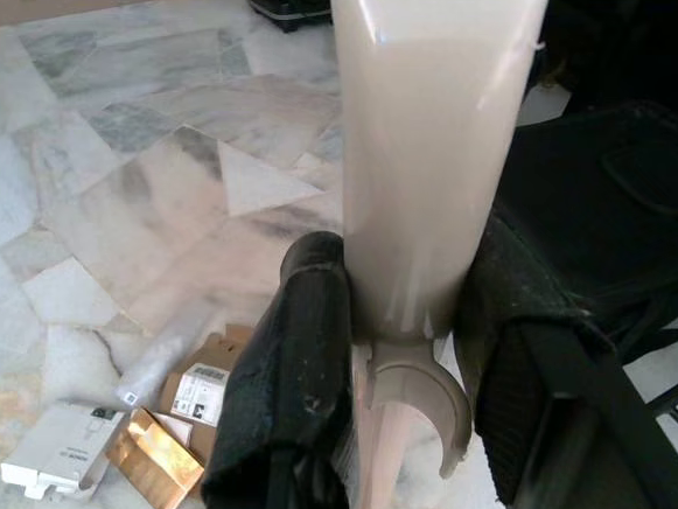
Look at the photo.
Operator: So how far away from us is the spot at pixel (173, 475) in this picture? (Unit: cm) A rough figure will do. Leave out the unit.
Robot: 67
Operator: Is the spot at pixel (96, 344) less than 45 centimeters away from where the picture was taken? (yes/no)
Robot: no
Operator: Out of the spot at pixel (86, 348) and the spot at pixel (275, 201), which one is the farther away?
Robot: spot at pixel (275, 201)
Operator: Estimate depth: the spot at pixel (189, 344). (Unit: cm) A rough figure will do. Leave out the unit.
Robot: 82
Operator: What's the depth of the spot at pixel (167, 192) in this frame? (Unit: cm) A rough figure will do. Leave out the unit.
Robot: 104
Operator: How far off is the spot at pixel (19, 114) from whoever took this picture? (Unit: cm) A rough figure will do. Leave out the unit.
Robot: 118
